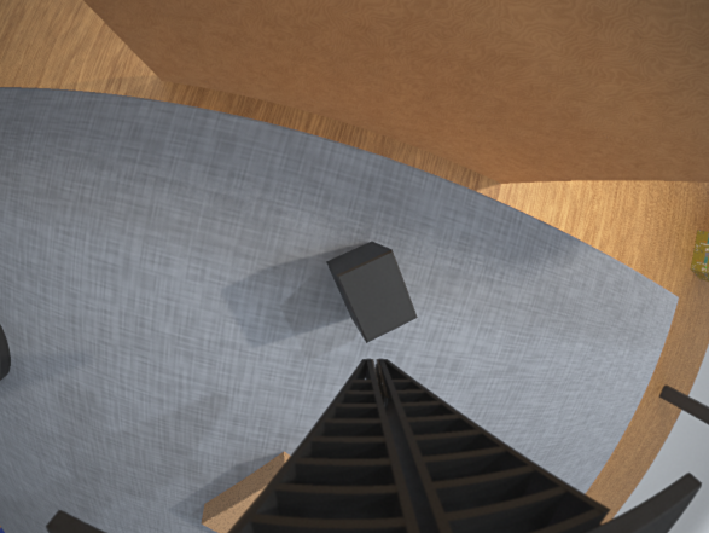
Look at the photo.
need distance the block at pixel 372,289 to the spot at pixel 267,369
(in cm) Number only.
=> 11.6
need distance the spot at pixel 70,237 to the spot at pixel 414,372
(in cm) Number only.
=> 31.6
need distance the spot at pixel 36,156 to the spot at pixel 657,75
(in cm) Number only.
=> 65.6
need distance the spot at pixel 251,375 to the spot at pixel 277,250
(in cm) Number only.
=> 10.3
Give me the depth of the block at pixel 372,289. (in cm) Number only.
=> 19.6
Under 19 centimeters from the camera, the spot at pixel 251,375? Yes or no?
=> No
